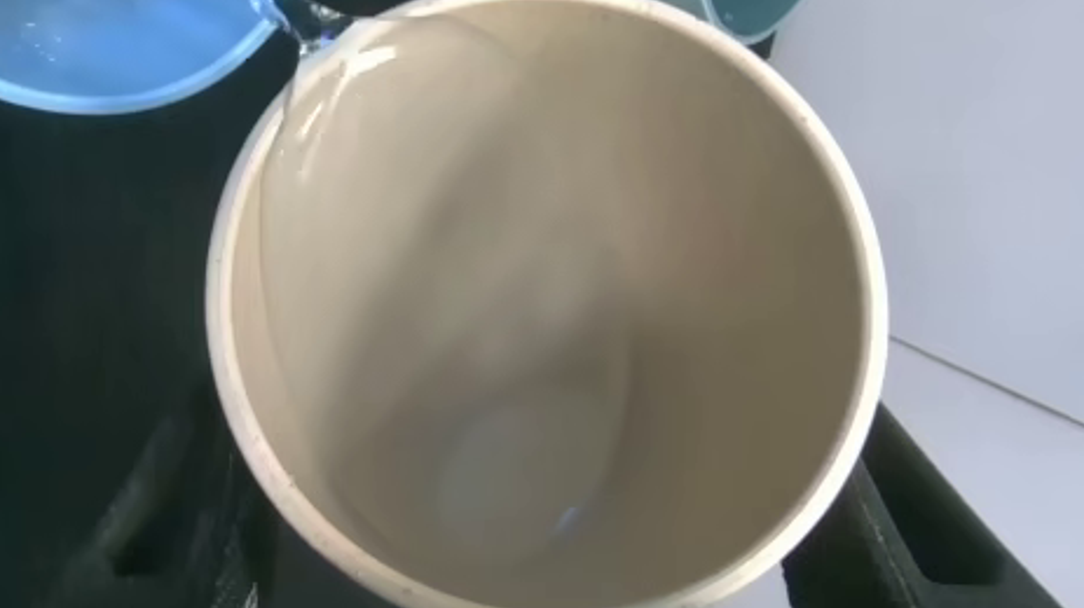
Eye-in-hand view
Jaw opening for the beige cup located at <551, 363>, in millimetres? about 72 mm
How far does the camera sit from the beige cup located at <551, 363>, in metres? about 0.127 m
